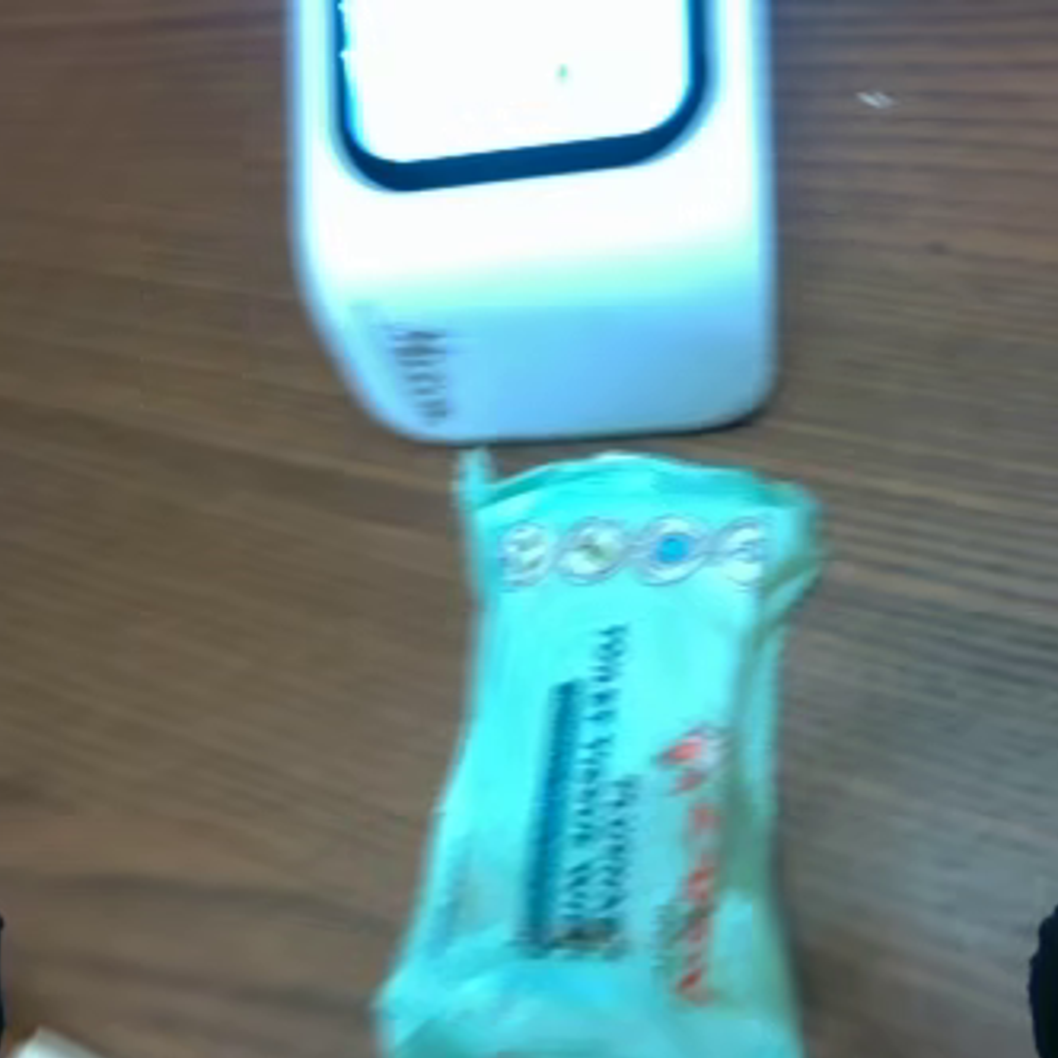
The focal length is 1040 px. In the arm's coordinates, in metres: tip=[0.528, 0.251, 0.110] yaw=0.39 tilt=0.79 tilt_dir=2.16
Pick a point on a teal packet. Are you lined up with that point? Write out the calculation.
Teal packet: pixel (594, 957)
Where the gripper would land, going straight down: (651, 943)
Error right in the image ≈ -0.011 m
Error up in the image ≈ -0.002 m
Image right, in the arm's axes = (cos(yaw), sin(yaw)) = (cos(0.39), sin(0.39)) = (0.925, 0.380)
Image up, in the arm's axes = (-sin(yaw), cos(yaw)) = (-0.380, 0.925)
Move = error right × image right + error up × image up = -0.011 × (0.925, 0.380) + (-0.002) × (-0.380, 0.925) = (-0.009, -0.006) m
Target = tip + move = (0.528, 0.251) + (-0.009, -0.006) = (0.519, 0.245) m
Length of the move = √((-0.009)² + (-0.006)²) = 0.011 m
Lined up (within 0.02 m)? 0.011 < 0.02, so yes
